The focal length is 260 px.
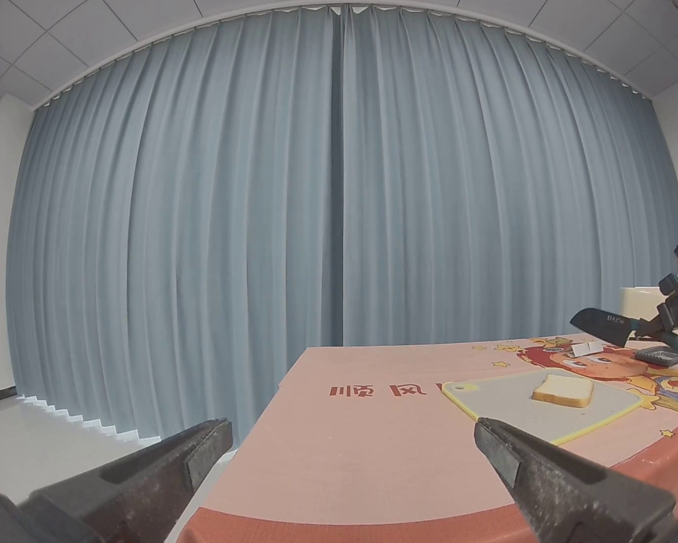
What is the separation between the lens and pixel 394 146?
1231 millimetres

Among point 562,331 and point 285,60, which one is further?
point 285,60

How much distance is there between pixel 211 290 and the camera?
1.211 m

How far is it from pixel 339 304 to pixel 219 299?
602mm

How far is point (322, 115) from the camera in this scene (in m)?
1.247

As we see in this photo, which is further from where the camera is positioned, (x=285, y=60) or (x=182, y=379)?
(x=285, y=60)

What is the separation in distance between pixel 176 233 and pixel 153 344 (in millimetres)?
610

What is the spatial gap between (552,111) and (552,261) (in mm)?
1028

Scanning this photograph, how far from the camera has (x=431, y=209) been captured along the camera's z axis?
1197 millimetres

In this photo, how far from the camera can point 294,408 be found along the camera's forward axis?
0.307 meters

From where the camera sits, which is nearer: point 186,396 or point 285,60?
point 186,396

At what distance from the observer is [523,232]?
1.194 meters

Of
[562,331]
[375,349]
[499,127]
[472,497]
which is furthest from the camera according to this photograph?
[499,127]

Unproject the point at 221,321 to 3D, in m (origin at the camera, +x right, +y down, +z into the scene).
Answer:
(-0.588, 0.243, 1.213)

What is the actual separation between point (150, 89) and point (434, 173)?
6.234ft

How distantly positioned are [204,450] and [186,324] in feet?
4.496

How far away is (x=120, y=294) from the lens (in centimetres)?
121.0

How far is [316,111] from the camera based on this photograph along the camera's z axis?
4.120 ft

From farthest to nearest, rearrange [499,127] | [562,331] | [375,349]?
[499,127] → [562,331] → [375,349]

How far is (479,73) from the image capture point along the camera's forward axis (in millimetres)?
1272

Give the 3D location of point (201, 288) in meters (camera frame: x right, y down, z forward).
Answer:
(-0.688, 0.075, 1.208)

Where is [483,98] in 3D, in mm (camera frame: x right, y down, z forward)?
(831, -1032, 1250)

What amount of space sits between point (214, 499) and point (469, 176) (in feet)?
4.850
